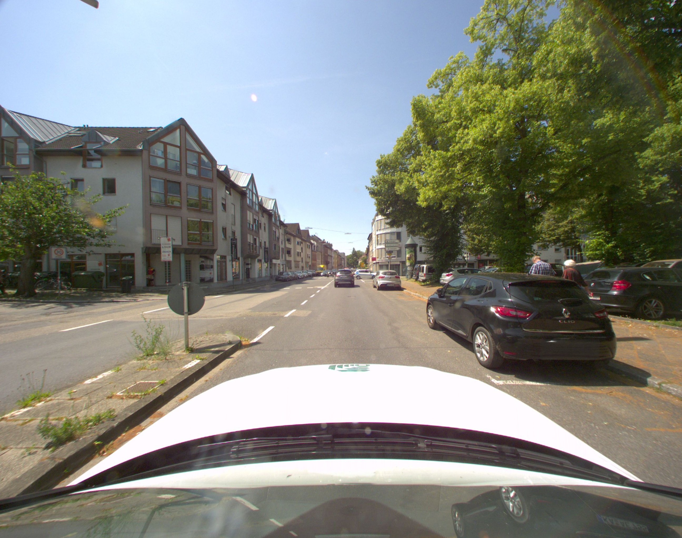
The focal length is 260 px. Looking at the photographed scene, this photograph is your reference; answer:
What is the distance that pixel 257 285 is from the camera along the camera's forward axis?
2739 cm

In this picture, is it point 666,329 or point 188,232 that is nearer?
point 666,329

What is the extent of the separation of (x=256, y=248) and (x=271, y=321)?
91.7 feet

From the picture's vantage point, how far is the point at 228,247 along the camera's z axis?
26200mm

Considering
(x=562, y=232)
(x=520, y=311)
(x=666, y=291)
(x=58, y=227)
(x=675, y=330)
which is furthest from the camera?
(x=562, y=232)

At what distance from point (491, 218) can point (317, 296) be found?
994cm

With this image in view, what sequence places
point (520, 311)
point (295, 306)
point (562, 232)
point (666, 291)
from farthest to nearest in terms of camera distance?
point (562, 232) → point (295, 306) → point (666, 291) → point (520, 311)

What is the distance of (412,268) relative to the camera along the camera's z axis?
105ft

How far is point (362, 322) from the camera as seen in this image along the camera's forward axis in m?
7.41

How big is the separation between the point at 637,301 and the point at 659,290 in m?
0.54

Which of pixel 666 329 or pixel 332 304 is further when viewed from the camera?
pixel 332 304

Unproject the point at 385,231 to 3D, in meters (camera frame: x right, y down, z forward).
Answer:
(7.48, -6.80, 48.45)

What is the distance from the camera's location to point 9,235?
44.8 ft

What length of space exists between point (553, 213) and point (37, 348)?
26655 mm

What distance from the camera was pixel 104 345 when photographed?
18.5ft

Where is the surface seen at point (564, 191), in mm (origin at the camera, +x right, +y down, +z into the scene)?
(8308, -2856, 9686)

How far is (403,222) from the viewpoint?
20.4 metres

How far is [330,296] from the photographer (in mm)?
14947

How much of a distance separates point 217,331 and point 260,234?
33.0 metres

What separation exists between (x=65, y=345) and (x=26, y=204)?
1315 cm

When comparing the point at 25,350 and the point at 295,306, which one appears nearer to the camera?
the point at 25,350

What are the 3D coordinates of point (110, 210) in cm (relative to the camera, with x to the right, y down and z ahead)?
(-1760, -423, 1910)

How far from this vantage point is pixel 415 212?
20957mm
